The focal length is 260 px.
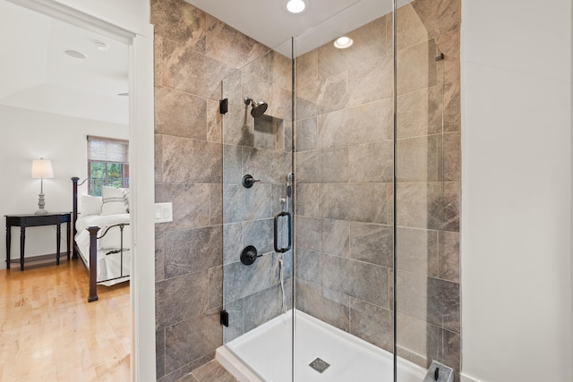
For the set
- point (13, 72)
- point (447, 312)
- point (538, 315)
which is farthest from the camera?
point (13, 72)

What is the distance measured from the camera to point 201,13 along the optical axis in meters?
1.62

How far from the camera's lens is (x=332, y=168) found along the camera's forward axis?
1518 millimetres

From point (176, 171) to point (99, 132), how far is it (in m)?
4.35

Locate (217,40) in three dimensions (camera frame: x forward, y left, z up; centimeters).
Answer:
(171, 45, 99)

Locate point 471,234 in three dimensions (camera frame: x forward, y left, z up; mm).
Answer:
(1359, -963, -229)

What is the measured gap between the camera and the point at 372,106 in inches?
56.8

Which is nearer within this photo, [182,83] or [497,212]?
[497,212]

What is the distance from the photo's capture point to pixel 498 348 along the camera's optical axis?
1.30m

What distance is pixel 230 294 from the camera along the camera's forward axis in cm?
178

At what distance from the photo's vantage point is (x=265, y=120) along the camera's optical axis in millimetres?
1676

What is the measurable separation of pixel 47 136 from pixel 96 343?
148 inches

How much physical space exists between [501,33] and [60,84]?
15.8ft

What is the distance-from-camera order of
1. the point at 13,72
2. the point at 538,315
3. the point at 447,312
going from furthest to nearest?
the point at 13,72 → the point at 447,312 → the point at 538,315

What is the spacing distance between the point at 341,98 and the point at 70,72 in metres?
3.44

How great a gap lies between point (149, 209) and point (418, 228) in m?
1.45

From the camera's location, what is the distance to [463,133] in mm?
1360

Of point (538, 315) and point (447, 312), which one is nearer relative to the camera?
point (538, 315)

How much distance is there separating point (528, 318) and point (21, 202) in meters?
5.87

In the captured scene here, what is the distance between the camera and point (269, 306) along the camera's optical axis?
1.75 metres

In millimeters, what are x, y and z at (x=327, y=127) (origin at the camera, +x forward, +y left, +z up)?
(1525, -238, 372)

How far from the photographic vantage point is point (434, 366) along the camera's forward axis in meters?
1.40

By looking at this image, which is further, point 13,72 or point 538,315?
point 13,72
